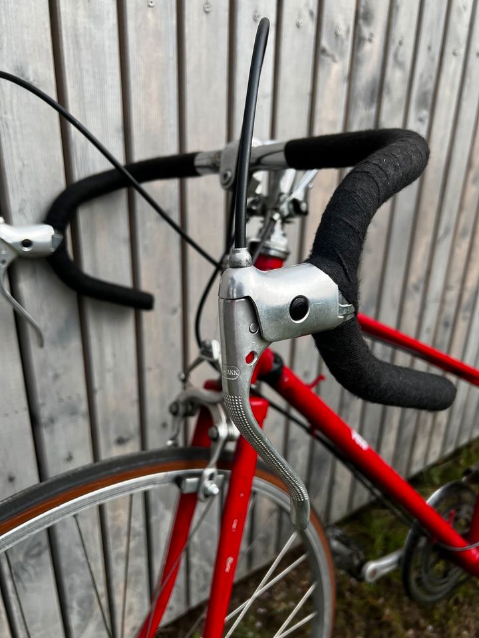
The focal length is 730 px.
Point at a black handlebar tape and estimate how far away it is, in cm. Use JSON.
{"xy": [344, 252], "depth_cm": 37.6}
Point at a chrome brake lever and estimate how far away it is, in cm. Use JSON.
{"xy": [263, 326], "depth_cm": 37.2}
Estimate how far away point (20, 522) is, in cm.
46.8
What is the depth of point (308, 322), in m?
0.376
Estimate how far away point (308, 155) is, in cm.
45.0
